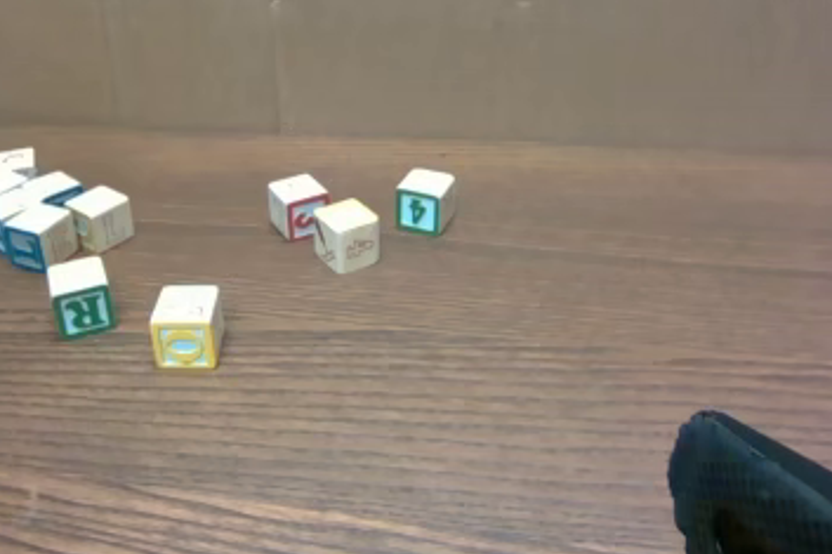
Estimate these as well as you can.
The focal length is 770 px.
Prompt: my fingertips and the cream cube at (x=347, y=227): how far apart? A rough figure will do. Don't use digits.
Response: fourteen inches

